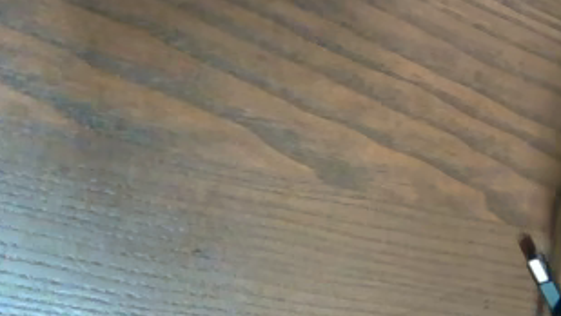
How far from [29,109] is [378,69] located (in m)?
0.125

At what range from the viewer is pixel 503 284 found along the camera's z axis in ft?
0.853

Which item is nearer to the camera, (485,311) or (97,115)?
(97,115)

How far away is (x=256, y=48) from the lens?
8.30 inches

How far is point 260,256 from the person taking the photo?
8.67 inches

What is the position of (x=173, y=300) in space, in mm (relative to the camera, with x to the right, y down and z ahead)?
(-38, 50, 211)

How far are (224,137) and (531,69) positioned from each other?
0.456ft

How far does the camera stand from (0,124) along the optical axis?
0.186m

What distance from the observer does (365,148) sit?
9.05 inches

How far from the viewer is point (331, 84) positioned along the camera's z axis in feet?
0.728

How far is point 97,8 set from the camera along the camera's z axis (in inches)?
7.55

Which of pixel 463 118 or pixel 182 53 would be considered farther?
pixel 463 118

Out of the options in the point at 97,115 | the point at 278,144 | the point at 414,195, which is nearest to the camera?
the point at 97,115

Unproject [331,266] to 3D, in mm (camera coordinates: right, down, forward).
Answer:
(20, 42, 230)

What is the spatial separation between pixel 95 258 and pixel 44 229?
0.062ft

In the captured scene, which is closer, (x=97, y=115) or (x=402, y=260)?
(x=97, y=115)

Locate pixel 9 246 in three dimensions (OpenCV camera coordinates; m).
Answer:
(-0.086, 0.028, 0.191)

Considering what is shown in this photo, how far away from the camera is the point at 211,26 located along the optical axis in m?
0.204

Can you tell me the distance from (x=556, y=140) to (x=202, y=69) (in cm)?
16.3

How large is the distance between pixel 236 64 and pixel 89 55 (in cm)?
4.9

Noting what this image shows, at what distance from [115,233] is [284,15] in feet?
0.317

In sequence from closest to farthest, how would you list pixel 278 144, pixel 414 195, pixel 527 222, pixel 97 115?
1. pixel 97 115
2. pixel 278 144
3. pixel 414 195
4. pixel 527 222

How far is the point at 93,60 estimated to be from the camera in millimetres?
193
